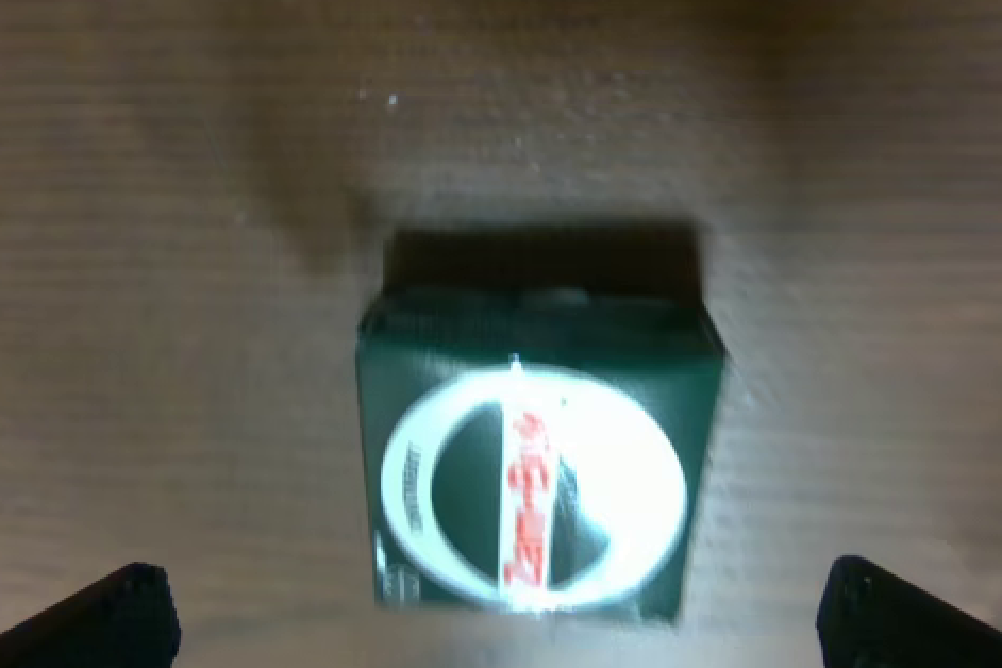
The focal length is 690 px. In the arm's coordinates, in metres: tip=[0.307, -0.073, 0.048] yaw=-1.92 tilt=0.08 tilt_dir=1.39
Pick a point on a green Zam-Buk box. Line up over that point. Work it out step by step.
Green Zam-Buk box: pixel (543, 390)
Spot straight below the gripper: (489, 464)
Error right in the image ≈ 0.008 m
Error up in the image ≈ 0.016 m
Image right, in the arm's axes = (cos(yaw), sin(yaw)) = (cos(-1.92), sin(-1.92)) = (-0.342, -0.940)
Image up, in the arm's axes = (-sin(yaw), cos(yaw)) = (0.940, -0.342)
Move = error right × image right + error up × image up = 0.008 × (-0.342, -0.940) + 0.016 × (0.940, -0.342) = (0.012, -0.013) m
New position = tip + move = (0.307, -0.073) + (0.012, -0.013) = (0.319, -0.086) m
Length of the move = √(0.012² + (-0.013)²) = 0.018 m
Lined up to begin with (within 0.02 m)? 0.018 < 0.02, so yes
